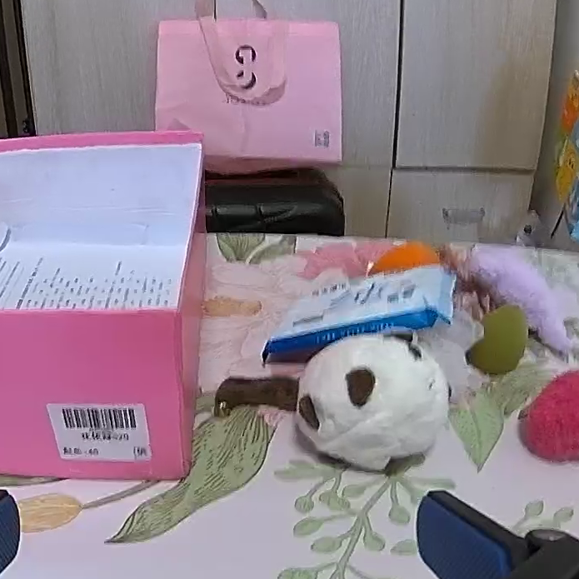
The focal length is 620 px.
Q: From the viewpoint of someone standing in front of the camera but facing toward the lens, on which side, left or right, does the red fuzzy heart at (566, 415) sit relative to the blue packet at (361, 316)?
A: Left
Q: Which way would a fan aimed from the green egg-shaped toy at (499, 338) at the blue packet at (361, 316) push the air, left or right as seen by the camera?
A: Left
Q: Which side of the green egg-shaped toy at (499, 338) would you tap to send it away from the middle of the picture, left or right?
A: Left
